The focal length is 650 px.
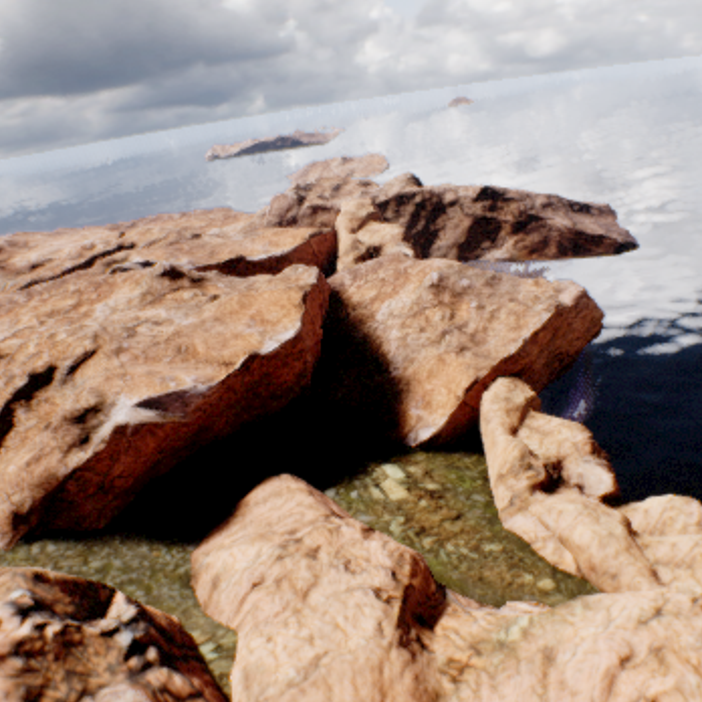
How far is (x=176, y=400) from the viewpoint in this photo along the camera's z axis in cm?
3984

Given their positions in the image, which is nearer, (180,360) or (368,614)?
(368,614)

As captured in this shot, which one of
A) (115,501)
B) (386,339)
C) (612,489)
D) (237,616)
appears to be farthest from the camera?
(386,339)

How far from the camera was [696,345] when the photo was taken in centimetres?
6009

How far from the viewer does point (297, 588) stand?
93.4 ft

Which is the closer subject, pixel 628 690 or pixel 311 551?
pixel 628 690

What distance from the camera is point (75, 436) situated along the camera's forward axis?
37.1m

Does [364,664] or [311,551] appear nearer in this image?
[364,664]

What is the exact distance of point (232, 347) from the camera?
1840 inches

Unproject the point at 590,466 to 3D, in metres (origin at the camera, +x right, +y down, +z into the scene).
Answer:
(15.37, 7.43, 41.67)

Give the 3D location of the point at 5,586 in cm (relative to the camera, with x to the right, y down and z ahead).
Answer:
(-1223, 830, 2307)

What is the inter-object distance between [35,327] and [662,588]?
53.4 metres

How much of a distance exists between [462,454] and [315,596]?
21743 millimetres

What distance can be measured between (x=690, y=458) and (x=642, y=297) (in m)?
31.0

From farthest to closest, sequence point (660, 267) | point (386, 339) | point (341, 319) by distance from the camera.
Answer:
point (660, 267), point (341, 319), point (386, 339)

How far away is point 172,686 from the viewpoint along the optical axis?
70.7 ft

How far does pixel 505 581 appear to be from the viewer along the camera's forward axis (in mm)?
33656

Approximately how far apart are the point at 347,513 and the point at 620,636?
18921 mm

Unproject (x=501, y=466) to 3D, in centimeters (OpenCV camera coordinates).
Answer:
(973, 747, 4192)

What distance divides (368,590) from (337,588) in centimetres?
142

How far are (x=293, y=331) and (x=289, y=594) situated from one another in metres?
22.6

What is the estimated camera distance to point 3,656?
20.2 metres

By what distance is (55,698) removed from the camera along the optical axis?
19.9 meters
